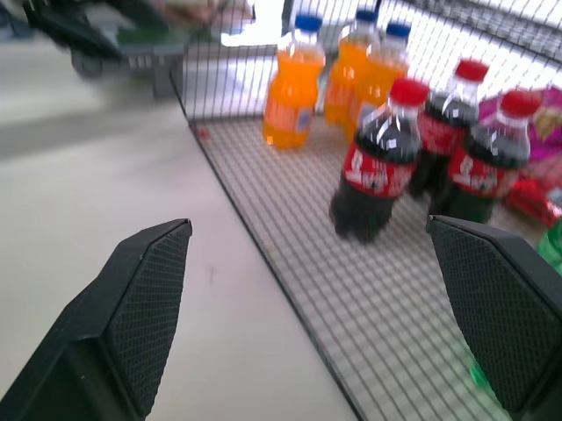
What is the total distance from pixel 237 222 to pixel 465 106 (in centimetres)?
26.7

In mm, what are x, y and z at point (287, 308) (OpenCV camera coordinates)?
(10, 82, 286)

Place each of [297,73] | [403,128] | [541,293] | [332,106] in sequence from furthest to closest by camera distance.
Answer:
[332,106]
[297,73]
[403,128]
[541,293]

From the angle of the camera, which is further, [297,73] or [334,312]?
[297,73]

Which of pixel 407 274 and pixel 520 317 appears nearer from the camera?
pixel 520 317

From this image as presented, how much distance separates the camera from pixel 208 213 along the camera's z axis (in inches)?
13.86

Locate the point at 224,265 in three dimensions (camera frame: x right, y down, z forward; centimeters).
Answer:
(-4.5, 5.0, 30.6)

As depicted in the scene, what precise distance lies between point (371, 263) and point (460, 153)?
138 mm

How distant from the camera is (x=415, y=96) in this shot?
27.7 centimetres

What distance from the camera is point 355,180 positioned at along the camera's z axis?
31.1 centimetres

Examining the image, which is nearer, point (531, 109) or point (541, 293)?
point (541, 293)

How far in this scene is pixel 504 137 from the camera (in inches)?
12.18

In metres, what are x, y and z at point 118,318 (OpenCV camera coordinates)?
(-0.027, 0.019, 0.059)

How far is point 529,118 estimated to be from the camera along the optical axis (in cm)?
29.9

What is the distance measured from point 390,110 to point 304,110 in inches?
5.99

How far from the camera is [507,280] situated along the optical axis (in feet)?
0.224

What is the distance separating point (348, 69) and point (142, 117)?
28.5 cm

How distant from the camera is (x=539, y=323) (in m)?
0.061

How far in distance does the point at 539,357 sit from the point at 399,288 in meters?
0.277

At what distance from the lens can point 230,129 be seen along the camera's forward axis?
1.604 feet

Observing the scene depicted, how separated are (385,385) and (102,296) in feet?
0.811

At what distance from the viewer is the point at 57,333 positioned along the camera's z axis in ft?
0.183

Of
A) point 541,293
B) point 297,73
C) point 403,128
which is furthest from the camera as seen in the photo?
point 297,73
